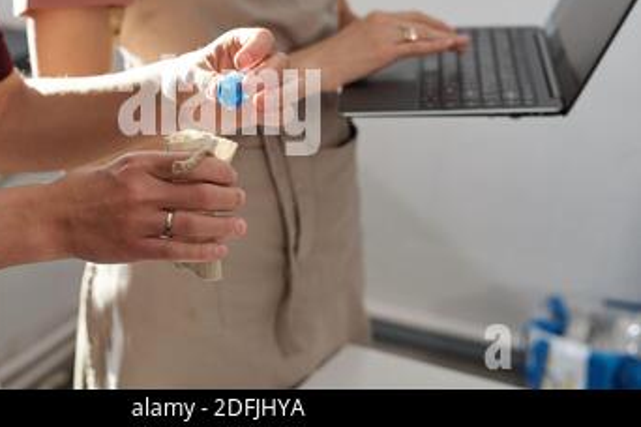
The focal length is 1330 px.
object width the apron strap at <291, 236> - 0.03 m
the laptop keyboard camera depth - 1.22 m
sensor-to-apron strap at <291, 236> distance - 1.32 m
